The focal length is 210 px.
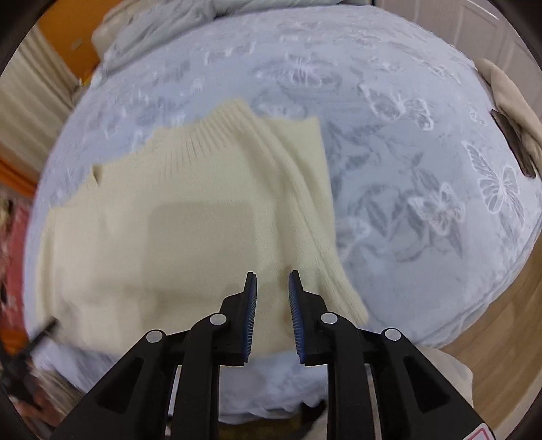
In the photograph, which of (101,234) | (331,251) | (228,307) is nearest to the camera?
(228,307)

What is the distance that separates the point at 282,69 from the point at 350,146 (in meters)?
0.205

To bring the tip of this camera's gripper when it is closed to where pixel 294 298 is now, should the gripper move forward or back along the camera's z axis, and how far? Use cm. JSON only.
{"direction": "back", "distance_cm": 3.5}

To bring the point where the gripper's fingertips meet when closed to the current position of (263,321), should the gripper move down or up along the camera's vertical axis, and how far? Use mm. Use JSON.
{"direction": "down", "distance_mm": 34}

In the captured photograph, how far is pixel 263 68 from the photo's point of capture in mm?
294

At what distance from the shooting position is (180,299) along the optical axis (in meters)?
0.164

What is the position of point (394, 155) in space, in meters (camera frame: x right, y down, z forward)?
(0.137, -0.081, 0.197)

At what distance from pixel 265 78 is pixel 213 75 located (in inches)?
4.69

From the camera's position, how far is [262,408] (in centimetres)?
14.4

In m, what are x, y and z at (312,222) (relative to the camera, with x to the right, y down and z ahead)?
(0.029, -0.004, 0.151)

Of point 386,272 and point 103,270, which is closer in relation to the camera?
point 386,272

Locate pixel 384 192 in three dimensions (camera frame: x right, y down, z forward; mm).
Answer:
(111, -35, 184)

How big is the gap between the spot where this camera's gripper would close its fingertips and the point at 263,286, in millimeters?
27

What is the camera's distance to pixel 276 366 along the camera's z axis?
149mm

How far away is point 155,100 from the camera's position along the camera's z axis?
1.082 feet

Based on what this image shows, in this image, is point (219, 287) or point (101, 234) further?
point (101, 234)

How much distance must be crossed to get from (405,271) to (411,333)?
0.057 m

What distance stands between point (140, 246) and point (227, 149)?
137 millimetres

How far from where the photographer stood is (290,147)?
0.597 feet

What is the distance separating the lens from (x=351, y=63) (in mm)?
273

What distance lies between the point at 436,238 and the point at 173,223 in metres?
0.256

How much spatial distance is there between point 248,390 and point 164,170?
0.819 feet

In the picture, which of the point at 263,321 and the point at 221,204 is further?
the point at 221,204

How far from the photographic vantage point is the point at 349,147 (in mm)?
208

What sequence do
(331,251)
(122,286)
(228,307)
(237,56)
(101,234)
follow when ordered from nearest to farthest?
(228,307)
(331,251)
(122,286)
(101,234)
(237,56)

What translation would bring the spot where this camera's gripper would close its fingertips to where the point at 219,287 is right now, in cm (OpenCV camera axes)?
(-4.3, 1.1, 3.1)

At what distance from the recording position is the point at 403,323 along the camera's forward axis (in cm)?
14.0
